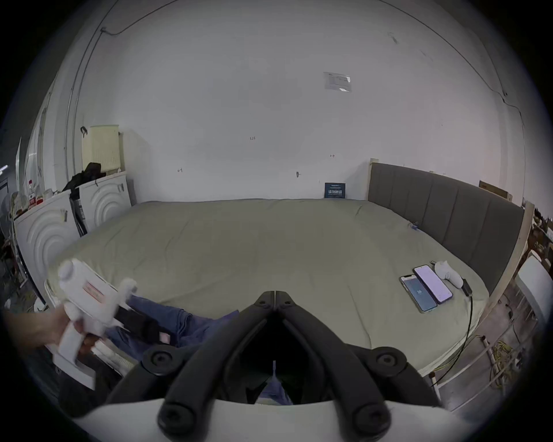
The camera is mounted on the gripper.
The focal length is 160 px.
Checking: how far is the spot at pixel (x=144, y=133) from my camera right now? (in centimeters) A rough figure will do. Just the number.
105
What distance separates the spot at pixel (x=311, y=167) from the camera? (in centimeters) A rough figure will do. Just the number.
121
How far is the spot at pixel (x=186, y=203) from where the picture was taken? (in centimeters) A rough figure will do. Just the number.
114
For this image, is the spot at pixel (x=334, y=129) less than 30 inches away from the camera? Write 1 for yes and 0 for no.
0
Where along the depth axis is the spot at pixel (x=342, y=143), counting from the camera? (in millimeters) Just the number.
1134
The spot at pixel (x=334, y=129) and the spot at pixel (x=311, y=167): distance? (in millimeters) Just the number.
364
